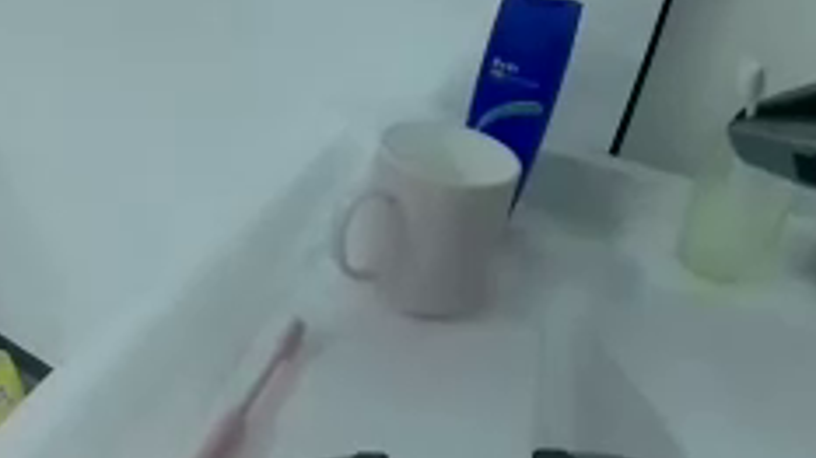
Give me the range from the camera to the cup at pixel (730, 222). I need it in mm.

Somewhere near 356 millimeters.

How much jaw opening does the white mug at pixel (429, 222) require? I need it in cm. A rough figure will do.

8 centimeters wide.

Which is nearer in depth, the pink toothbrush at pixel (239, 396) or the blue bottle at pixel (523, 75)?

The pink toothbrush.

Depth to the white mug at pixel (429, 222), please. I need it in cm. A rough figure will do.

Roughly 27 centimeters from the viewpoint.

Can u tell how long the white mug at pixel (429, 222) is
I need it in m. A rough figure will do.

It's 0.12 meters long.

